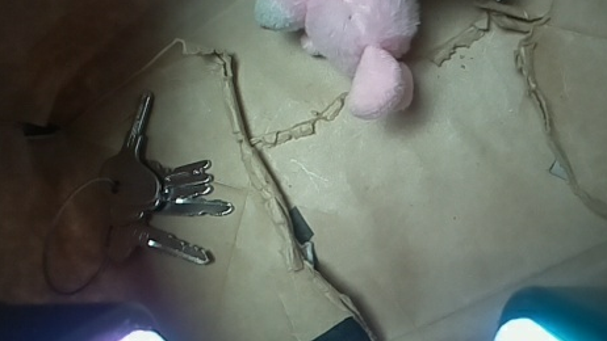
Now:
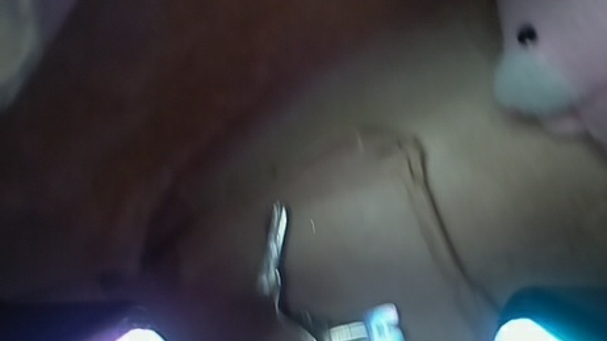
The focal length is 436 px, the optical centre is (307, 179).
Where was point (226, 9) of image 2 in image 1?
out of view
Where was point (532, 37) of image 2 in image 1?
out of view
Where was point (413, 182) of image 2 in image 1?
[225, 78]
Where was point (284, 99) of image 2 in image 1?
[156, 20]
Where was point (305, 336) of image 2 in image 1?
[153, 178]
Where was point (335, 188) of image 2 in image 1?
[181, 80]
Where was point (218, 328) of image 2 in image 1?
[102, 172]
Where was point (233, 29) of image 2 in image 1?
out of view
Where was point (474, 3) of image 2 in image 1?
out of view
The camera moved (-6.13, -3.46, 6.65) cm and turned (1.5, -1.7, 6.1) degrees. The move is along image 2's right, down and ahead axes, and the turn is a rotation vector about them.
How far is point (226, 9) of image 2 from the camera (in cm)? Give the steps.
In image 1: out of view, so can't triangulate
Depth by eye ≈ 10.1 cm
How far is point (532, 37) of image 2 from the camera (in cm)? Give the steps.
In image 1: out of view, so can't triangulate
Depth by eye ≈ 8.2 cm
